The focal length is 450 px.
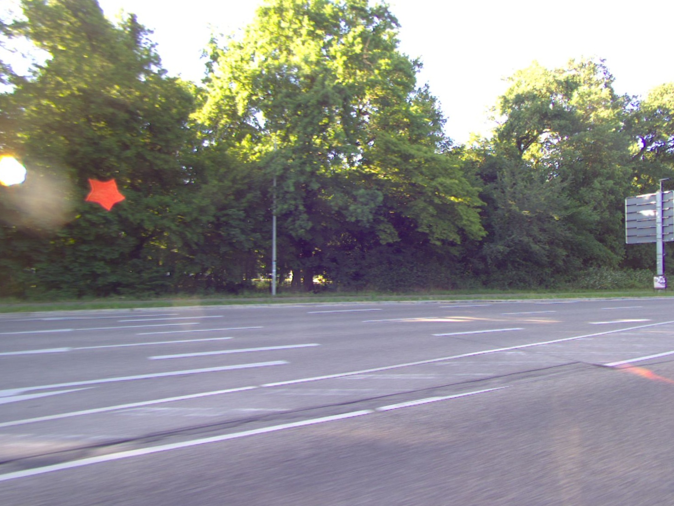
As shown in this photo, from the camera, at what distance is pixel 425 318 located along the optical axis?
1319 centimetres

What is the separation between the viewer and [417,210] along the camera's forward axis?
24.9m

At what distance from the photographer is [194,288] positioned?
23777 millimetres

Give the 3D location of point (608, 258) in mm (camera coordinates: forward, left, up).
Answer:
(35886, -21624, -467)

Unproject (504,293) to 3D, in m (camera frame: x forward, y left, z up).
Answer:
(23.25, -8.63, -2.01)

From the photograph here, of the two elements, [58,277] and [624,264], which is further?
[624,264]

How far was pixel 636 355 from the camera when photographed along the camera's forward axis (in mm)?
7810

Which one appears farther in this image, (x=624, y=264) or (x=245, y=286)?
(x=624, y=264)

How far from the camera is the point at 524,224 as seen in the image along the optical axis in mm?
28579

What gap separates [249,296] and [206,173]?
701cm

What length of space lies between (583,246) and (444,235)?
11.1 meters

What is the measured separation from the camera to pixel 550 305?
1830 cm

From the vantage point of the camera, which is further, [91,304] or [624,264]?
[624,264]

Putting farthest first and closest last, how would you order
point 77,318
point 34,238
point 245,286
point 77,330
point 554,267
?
point 554,267 → point 245,286 → point 34,238 → point 77,318 → point 77,330

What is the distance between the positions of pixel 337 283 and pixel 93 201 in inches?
503

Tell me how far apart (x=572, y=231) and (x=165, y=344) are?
97.9ft

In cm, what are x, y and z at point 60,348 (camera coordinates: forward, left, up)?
(786, 479, -159)

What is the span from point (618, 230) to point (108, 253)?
37.7m

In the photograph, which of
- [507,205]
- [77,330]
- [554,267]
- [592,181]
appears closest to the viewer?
[77,330]

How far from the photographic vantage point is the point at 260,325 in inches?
441

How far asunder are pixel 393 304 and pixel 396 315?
3.70 meters

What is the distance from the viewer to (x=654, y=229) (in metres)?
29.8

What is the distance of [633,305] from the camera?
1860 centimetres
